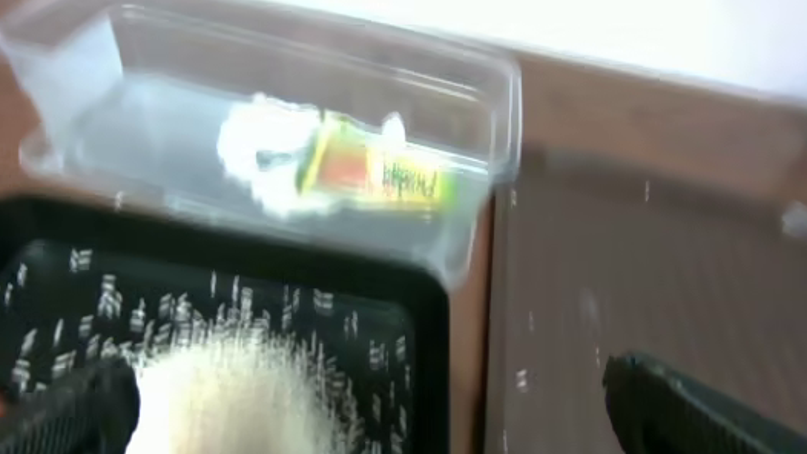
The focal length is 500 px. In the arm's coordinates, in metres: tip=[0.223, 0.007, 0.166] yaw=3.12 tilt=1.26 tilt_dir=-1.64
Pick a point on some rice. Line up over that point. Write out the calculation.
Rice: pixel (258, 405)
Where the gripper would land: below the picture
Gap right in the picture ≈ -0.027 m
Gap up in the picture ≈ 0.067 m
Picture right, in the arm's axes = (cos(yaw), sin(yaw)) = (cos(3.12), sin(3.12)) = (-1.000, 0.022)
Picture up, in the arm's axes = (-sin(yaw), cos(yaw)) = (-0.022, -1.000)
Move = gap right × picture right + gap up × picture up = -0.027 × (-1.000, 0.022) + 0.067 × (-0.022, -1.000) = (0.026, -0.068) m
New position = tip + move = (0.223, 0.007) + (0.026, -0.068) = (0.249, -0.061) m
Length of the move = √(0.026² + (-0.068)²) = 0.073 m
Lined up to begin with (within 0.02 m)? 0.073 ≥ 0.02, so no
